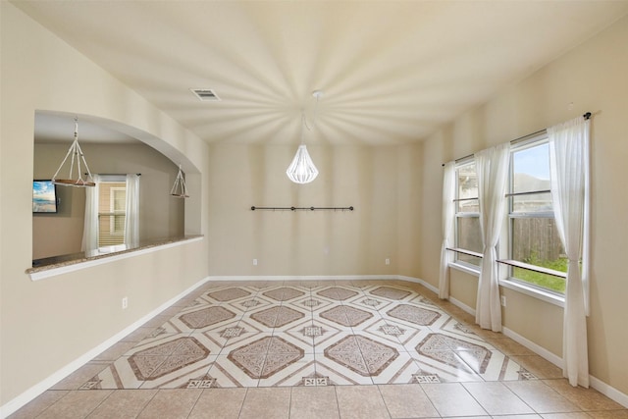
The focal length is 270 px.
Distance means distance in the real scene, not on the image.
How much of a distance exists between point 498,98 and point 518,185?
3.45 feet

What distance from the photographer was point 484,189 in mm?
3322

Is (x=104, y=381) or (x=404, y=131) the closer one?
(x=104, y=381)

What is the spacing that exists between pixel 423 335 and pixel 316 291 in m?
2.04

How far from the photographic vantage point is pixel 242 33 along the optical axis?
2.10 metres

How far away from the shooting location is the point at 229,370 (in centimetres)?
243

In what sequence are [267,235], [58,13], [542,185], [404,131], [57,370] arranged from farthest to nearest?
[267,235]
[404,131]
[542,185]
[57,370]
[58,13]

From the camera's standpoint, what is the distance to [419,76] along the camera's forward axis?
273cm

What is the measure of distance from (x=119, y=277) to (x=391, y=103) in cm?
380

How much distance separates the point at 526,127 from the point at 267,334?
359cm

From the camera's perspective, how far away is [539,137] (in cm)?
268

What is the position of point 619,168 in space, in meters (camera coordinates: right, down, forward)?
(2.24, -0.30, 1.99)

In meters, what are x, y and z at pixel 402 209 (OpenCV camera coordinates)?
(1.82, 0.00, 5.56)

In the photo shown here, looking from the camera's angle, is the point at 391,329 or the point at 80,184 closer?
the point at 80,184

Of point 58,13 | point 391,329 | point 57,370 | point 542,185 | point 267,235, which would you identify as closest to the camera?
point 58,13

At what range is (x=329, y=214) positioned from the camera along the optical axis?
221 inches

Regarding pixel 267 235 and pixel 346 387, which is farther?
pixel 267 235

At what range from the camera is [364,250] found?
18.4 feet

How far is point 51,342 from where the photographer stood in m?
2.19

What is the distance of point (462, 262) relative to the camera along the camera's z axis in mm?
4156

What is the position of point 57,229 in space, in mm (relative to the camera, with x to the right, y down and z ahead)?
(-4781, 366, 5043)

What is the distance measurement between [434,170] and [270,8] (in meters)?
3.89

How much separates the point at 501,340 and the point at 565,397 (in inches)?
36.5
